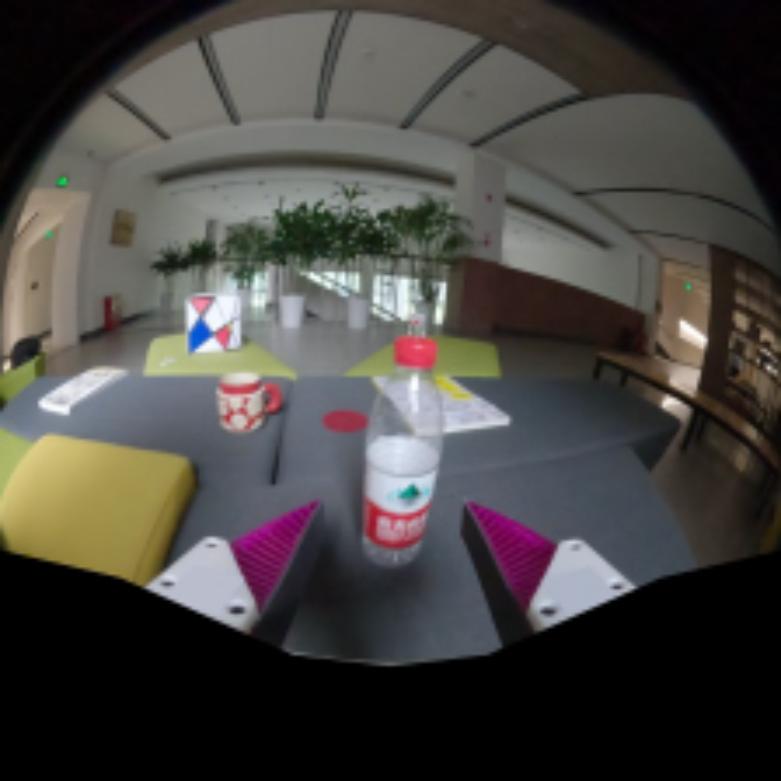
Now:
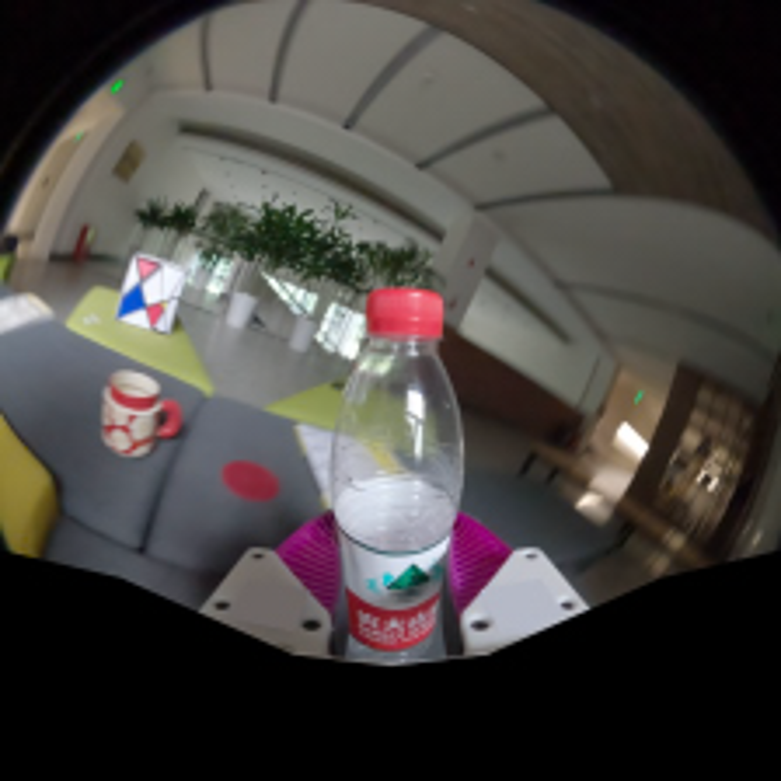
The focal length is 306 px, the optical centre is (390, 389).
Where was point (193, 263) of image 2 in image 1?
[229, 287]
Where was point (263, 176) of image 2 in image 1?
[261, 187]
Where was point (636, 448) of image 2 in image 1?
[699, 337]
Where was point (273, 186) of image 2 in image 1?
[276, 192]
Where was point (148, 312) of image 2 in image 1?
[216, 337]
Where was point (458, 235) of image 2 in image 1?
[467, 176]
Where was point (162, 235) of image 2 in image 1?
[188, 275]
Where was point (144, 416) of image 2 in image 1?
[255, 397]
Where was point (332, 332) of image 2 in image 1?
[385, 302]
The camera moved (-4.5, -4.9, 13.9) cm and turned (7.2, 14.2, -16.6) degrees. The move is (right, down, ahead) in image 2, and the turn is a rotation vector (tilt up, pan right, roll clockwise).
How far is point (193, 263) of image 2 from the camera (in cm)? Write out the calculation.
Same point in image 1: (229, 287)
Lens distortion: too large to triangulate
Estimated depth ≈ 466.9 cm
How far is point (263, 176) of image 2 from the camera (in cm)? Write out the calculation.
Same point in image 1: (261, 187)
Lens distortion: too large to triangulate
Estimated depth ≈ 500.1 cm
